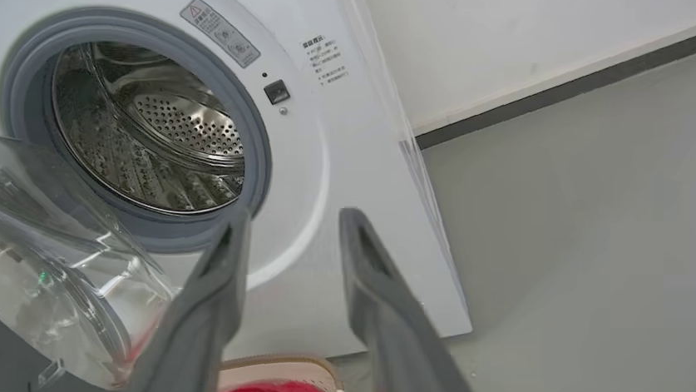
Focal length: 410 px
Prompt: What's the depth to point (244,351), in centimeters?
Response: approx. 68.7 centimeters

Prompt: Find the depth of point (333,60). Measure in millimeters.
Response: approx. 395 millimeters

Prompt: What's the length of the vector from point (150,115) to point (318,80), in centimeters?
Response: approx. 60.4 centimeters

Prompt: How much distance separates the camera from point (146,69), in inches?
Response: approx. 31.0 inches

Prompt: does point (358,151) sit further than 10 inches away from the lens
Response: yes

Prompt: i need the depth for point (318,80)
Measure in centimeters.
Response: approx. 40.5 centimeters

